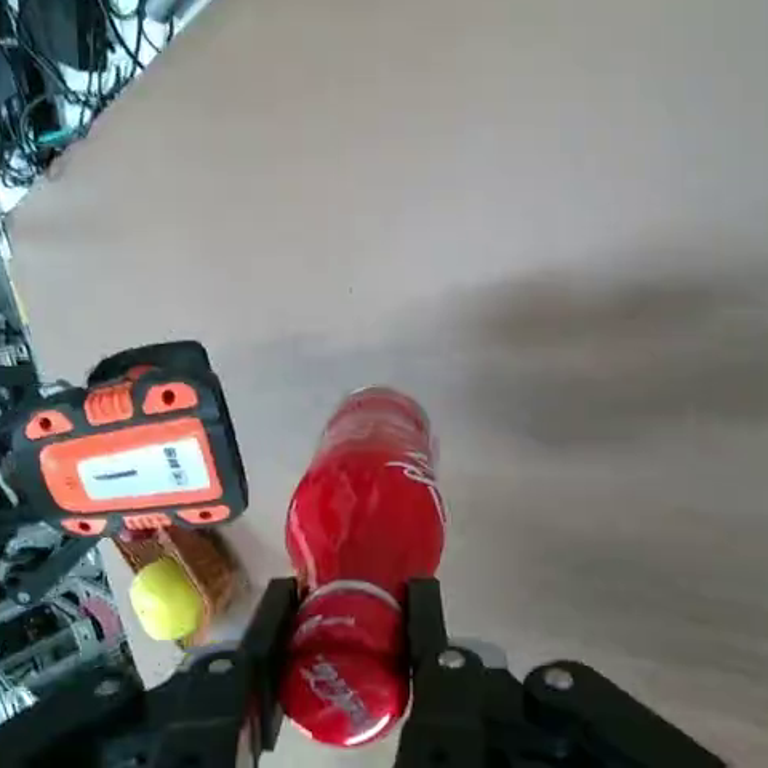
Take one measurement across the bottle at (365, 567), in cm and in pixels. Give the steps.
Physical size: about 4.0 cm
Edge pixels: (292, 565), (437, 569)
Size in pixels = sqrt((437 - 292)^2 + (569 - 565)^2) = 145 px
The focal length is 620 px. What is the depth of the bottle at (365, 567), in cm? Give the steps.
Depth = focal length * physical size / size in pixels = 620 * 4.0 / 145 = 17.1 cm
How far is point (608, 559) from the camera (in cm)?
43.7
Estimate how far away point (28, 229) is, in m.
1.081
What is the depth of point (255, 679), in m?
0.111
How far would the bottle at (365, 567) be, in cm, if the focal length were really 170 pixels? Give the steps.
Depth = focal length * physical size / size in pixels = 170 * 4.0 / 145 = 4.7 cm
